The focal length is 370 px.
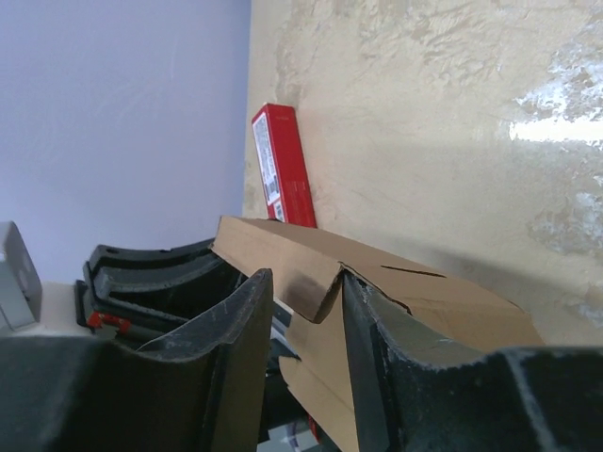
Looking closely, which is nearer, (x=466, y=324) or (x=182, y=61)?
(x=466, y=324)

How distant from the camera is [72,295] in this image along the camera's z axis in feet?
0.682

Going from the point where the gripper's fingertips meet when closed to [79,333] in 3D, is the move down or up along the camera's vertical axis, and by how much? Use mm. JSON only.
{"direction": "down", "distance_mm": 32}

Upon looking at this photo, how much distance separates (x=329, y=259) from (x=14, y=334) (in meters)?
0.142

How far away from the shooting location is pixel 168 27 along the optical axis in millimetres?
587

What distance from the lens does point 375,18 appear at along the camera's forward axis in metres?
0.361

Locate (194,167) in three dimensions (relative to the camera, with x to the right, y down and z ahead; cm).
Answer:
(-20.1, -11.4, 65.2)

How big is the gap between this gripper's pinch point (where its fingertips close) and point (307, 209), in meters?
0.316

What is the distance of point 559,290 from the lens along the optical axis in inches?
9.15

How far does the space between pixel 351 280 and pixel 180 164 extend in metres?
0.580

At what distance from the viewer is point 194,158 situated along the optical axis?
0.649 metres

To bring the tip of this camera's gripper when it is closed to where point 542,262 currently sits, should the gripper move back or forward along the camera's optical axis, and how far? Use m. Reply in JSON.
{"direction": "forward", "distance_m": 0.091}

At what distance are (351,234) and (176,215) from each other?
1.232 feet

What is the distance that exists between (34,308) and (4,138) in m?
0.487

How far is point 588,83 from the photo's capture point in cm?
21.4

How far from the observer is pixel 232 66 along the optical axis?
647mm

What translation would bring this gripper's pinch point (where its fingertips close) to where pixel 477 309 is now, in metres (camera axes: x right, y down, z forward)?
(0.081, 0.019, 0.026)

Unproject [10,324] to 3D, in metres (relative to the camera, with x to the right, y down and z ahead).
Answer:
(-0.131, 0.041, 0.161)

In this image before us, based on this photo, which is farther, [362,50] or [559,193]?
[362,50]

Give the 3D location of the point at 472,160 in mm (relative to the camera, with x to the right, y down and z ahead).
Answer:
(124, -54, 280)

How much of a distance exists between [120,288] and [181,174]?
0.488 m

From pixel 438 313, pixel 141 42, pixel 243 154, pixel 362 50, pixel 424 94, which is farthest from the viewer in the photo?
pixel 243 154

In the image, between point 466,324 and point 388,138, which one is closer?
point 466,324

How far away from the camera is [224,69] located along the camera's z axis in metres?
0.642

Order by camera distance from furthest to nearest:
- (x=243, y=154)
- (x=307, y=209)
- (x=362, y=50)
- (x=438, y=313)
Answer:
(x=243, y=154) → (x=307, y=209) → (x=362, y=50) → (x=438, y=313)

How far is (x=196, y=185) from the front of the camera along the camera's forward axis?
66.0cm

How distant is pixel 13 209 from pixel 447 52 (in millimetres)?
604
